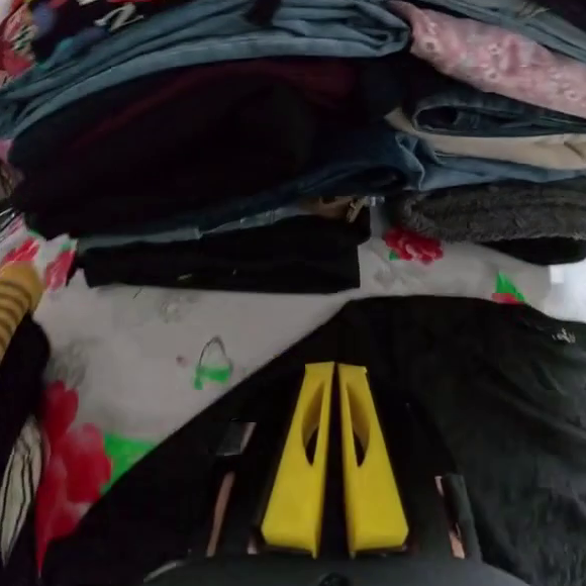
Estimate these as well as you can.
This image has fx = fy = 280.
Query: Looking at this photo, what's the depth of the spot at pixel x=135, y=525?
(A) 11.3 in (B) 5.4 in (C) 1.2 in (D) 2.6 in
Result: B
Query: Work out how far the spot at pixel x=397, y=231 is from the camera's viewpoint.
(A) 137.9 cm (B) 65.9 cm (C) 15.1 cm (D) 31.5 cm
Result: D
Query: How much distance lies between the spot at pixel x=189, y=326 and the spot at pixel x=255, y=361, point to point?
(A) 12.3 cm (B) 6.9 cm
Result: B
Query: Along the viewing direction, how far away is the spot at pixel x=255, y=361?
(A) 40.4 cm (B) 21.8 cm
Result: B
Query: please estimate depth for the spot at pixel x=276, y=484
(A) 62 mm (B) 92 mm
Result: A
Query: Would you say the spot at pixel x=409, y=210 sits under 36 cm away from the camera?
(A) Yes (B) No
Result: A
